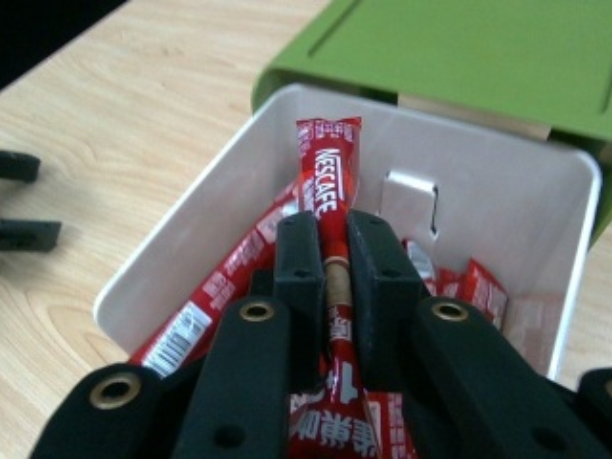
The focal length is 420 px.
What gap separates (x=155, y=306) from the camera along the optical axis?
0.533 ft

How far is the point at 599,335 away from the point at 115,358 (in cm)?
27.1

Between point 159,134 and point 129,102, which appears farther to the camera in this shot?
point 129,102

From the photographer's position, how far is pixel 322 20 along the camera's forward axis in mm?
199

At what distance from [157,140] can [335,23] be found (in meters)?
0.221

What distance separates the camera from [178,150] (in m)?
0.352

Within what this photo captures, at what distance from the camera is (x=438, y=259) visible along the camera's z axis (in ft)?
0.758

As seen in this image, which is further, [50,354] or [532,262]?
[50,354]

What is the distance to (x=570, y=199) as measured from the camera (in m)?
0.153

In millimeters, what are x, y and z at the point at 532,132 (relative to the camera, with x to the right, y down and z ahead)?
(81, -35, 151)

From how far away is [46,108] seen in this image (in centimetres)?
41.4

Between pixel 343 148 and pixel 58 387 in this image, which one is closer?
pixel 343 148

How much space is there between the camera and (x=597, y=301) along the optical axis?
23.6 centimetres

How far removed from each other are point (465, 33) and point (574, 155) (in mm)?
74

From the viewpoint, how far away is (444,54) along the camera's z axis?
0.574ft

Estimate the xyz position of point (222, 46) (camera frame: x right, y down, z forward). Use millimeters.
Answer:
(-90, -196, 441)

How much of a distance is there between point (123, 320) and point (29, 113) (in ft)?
1.225
